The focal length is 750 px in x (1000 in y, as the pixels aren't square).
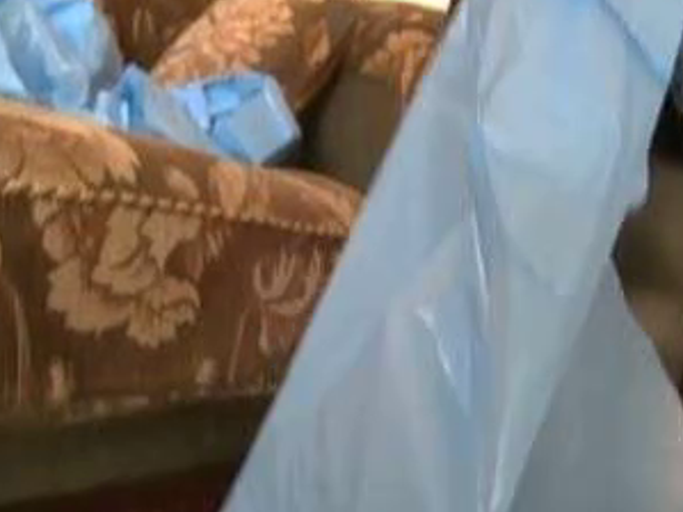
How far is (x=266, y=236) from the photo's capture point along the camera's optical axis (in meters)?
0.943

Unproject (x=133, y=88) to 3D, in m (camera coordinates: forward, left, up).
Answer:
(1.097, 0.299, 0.180)

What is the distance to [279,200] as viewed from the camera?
1003mm

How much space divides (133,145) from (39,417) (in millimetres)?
257

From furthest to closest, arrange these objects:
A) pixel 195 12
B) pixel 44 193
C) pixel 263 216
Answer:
pixel 195 12 → pixel 263 216 → pixel 44 193

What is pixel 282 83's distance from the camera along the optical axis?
1.257 m

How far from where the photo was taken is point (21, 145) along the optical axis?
0.735m

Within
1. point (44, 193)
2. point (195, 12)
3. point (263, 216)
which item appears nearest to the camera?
point (44, 193)

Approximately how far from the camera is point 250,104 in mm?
1139

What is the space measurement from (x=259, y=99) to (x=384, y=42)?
12.21 inches

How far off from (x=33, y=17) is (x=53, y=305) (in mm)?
494

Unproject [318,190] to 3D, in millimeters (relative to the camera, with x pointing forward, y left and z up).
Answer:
(1102, 33, 71)

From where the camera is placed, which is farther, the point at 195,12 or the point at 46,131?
the point at 195,12

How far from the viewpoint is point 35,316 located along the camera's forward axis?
70.9cm

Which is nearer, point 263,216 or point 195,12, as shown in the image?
point 263,216

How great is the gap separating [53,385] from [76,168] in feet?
0.546

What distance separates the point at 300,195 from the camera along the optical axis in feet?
3.455

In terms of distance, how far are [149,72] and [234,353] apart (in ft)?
2.371

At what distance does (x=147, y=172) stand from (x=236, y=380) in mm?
216

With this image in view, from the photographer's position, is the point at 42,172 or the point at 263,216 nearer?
the point at 42,172

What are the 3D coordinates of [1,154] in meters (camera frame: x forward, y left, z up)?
(0.707, 0.317, 0.070)

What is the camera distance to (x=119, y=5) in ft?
4.703

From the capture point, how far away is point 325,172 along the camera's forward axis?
133.6cm
